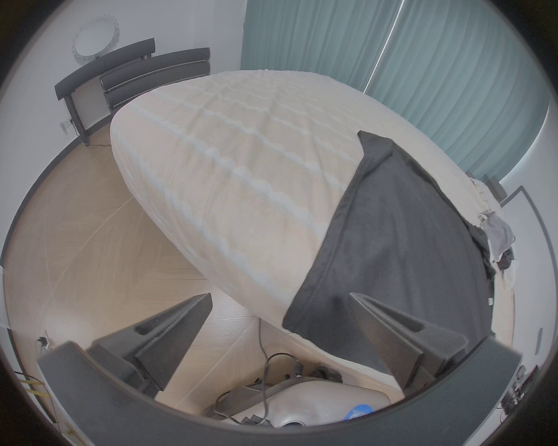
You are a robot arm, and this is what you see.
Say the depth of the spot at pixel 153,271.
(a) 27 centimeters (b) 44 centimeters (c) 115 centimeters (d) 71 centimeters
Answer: b
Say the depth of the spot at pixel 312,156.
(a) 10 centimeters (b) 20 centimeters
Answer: b
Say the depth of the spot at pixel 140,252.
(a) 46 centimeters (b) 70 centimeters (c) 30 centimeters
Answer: a
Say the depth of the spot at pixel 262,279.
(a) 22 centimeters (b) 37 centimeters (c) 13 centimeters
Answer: c
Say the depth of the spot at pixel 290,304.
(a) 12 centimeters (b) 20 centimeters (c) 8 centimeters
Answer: a
